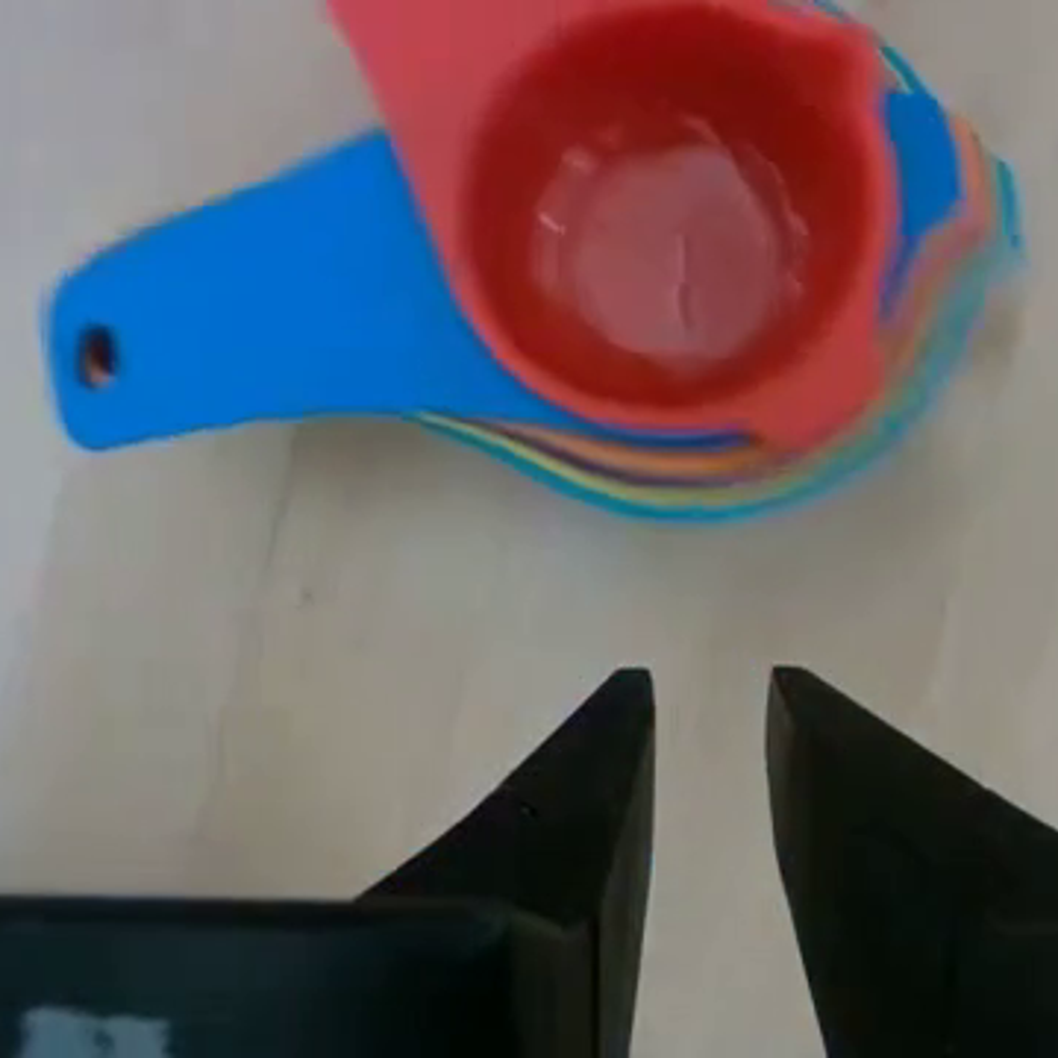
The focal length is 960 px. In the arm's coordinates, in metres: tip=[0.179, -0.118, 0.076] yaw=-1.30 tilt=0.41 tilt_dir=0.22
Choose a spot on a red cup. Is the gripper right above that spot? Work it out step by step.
Red cup: pixel (683, 221)
Going straight down, the gripper lands at: (657, 659)
Error right in the image ≈ 0.001 m
Error up in the image ≈ 0.071 m
Image right, in the arm's axes = (cos(yaw), sin(yaw)) = (cos(-1.30), sin(-1.30)) = (0.267, -0.964)
Image up, in the arm's axes = (-sin(yaw), cos(yaw)) = (0.964, 0.267)
Move = error right × image right + error up × image up = 0.001 × (0.267, -0.964) + 0.071 × (0.964, 0.267) = (0.069, 0.018) m
Goal = tip + move = (0.179, -0.118) + (0.069, 0.018) = (0.248, -0.100) m
Distance to move = √(0.069² + 0.018²) = 0.071 m
Lined up (within 0.02 m)? 0.071 ≥ 0.02, so no
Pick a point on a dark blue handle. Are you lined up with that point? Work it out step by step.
Dark blue handle: pixel (227, 310)
Going straight down, the gripper lands at: (657, 659)
Error right in the image ≈ -0.068 m
Error up in the image ≈ 0.055 m
Image right, in the arm's axes = (cos(yaw), sin(yaw)) = (cos(-1.30), sin(-1.30)) = (0.267, -0.964)
Image up, in the arm's axes = (-sin(yaw), cos(yaw)) = (0.964, 0.267)
Move = error right × image right + error up × image up = -0.068 × (0.267, -0.964) + 0.055 × (0.964, 0.267) = (0.035, 0.080) m
Goal = tip + move = (0.179, -0.118) + (0.035, 0.080) = (0.214, -0.038) m
Distance to move = √(0.035² + 0.080²) = 0.087 m
Lined up (within 0.02 m)? 0.087 ≥ 0.02, so no
